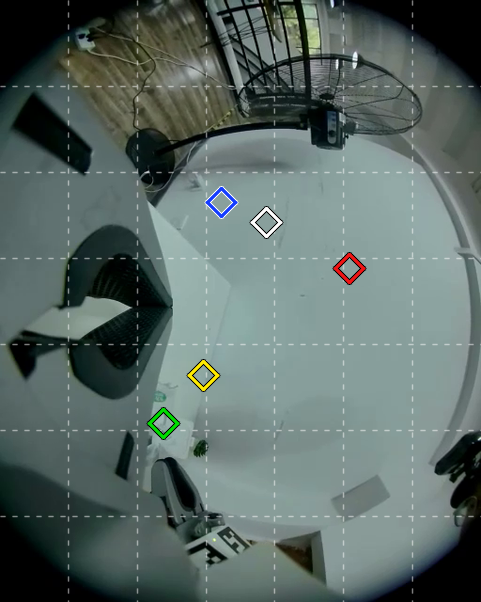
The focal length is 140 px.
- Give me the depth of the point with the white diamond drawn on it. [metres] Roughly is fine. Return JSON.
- {"estimate_m": 0.53}
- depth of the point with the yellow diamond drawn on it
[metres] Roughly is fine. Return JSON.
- {"estimate_m": 0.44}
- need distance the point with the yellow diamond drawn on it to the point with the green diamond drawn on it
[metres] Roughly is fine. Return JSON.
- {"estimate_m": 0.25}
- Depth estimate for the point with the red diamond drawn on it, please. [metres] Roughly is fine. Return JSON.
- {"estimate_m": 0.42}
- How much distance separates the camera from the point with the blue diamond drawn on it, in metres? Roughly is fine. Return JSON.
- {"estimate_m": 0.60}
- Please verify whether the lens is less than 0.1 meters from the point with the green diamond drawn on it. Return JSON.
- {"estimate": false}
